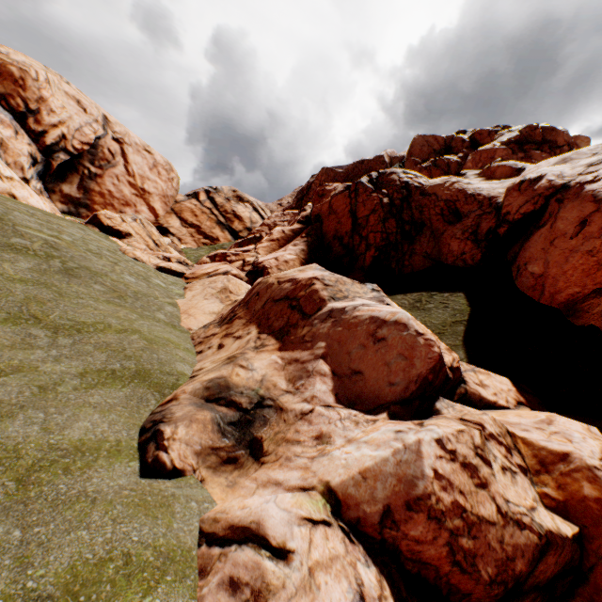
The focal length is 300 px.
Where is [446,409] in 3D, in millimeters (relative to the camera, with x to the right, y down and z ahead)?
(4598, 3437, 9523)

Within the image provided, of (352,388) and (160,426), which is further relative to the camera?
(352,388)

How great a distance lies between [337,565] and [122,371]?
859 cm

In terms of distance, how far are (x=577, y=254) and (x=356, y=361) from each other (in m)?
15.7

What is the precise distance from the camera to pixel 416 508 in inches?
256

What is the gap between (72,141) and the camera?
34.8 metres

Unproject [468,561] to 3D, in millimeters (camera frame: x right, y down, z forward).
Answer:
(3565, 5522, 6391)

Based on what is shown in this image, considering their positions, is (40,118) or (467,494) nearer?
(467,494)

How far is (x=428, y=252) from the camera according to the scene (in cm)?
2911

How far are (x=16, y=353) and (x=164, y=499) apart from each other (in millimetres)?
6807

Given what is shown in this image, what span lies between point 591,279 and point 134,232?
1472 inches

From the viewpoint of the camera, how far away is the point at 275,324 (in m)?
13.3

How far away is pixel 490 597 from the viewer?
6488 millimetres

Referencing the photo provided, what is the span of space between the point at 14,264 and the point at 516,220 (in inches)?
1209

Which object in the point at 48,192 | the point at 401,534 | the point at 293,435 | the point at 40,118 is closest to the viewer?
the point at 401,534

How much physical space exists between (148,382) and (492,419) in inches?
460

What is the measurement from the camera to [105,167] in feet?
132

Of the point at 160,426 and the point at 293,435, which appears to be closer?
the point at 160,426

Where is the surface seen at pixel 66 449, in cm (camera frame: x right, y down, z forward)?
(-550, 347, 705)

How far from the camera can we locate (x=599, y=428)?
37.9 feet

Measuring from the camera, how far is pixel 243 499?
716 centimetres

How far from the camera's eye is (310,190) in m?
66.9

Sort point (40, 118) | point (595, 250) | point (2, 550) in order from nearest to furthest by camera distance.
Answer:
point (2, 550) < point (595, 250) < point (40, 118)
